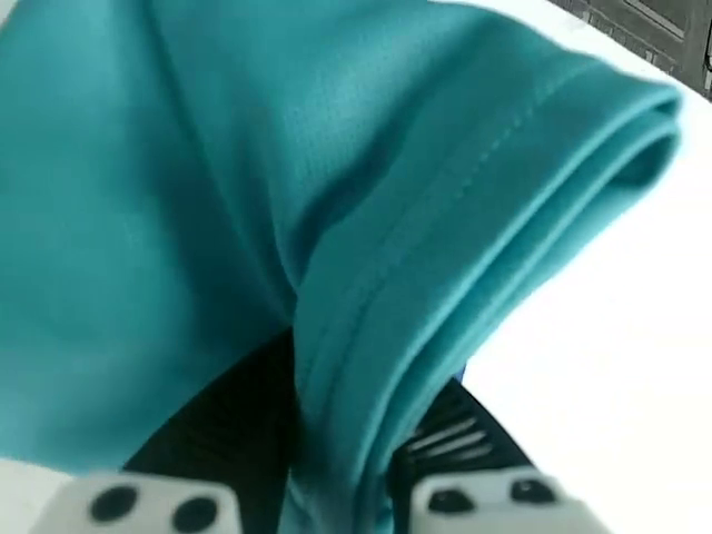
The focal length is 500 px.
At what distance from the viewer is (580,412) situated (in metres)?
0.298

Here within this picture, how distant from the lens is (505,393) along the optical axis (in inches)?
10.98

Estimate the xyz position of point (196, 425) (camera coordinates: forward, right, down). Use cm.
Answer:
(9.3, -2.8, 3.0)

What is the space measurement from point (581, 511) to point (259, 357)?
71 millimetres

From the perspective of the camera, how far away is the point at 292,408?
10.7cm

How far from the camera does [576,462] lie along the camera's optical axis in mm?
296

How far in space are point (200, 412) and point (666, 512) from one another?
34.4 centimetres

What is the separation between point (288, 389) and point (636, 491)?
30.1 centimetres

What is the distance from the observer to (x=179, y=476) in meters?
0.081

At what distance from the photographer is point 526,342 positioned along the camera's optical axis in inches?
11.19

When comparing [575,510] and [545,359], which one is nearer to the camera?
[575,510]

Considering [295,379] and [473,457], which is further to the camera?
[295,379]

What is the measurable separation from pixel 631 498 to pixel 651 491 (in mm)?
17

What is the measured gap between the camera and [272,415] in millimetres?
98

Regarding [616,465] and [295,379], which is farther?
[616,465]

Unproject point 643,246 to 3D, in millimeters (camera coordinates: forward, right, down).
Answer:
(314, 182, -9)

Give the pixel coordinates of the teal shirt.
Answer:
(334, 167)

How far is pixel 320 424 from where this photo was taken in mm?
103
